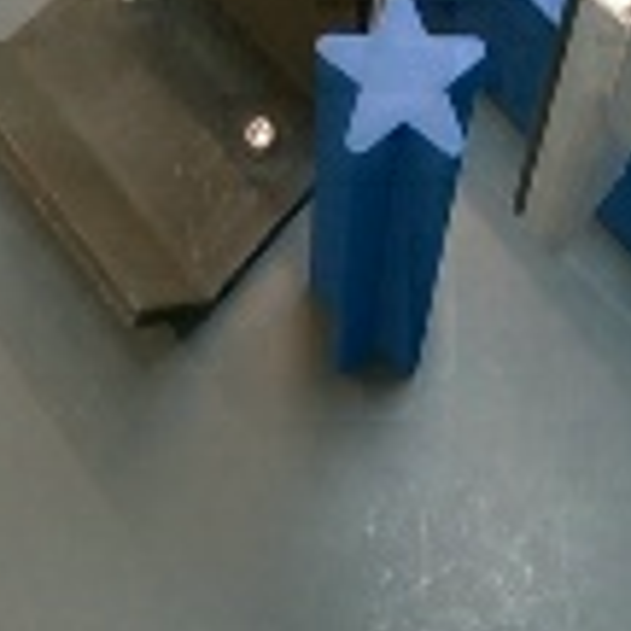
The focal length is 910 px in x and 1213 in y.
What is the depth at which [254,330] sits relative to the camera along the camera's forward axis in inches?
12.33

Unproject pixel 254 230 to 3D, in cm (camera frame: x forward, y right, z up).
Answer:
(31.8, -2.1, 2.3)

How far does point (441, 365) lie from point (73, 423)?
122mm

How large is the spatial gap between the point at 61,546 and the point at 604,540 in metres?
0.167

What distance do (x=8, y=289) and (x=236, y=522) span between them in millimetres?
101

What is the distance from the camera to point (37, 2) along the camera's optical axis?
1.175 feet

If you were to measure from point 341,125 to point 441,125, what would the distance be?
0.031 metres

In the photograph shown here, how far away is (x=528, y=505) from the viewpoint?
0.295m

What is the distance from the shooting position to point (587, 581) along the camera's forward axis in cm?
28.8

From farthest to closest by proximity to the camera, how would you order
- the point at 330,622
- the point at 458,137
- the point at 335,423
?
the point at 335,423 > the point at 330,622 > the point at 458,137

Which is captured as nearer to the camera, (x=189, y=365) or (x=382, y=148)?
(x=382, y=148)

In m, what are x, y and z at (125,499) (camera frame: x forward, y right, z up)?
(0.293, -0.059, -0.042)

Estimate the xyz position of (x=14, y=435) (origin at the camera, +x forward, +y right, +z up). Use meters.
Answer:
(0.299, -0.097, -0.028)

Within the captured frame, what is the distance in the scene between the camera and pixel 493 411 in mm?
305

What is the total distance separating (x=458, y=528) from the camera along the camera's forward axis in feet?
0.959

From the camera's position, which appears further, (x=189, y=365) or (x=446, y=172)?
(x=189, y=365)

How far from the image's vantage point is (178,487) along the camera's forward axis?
29.5 centimetres

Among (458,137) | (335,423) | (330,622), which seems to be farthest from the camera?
(335,423)

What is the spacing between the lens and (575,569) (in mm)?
289

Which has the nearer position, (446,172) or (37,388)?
(446,172)

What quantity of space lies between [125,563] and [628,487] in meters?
0.158

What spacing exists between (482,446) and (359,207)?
3.59 inches

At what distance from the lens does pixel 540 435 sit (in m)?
0.303
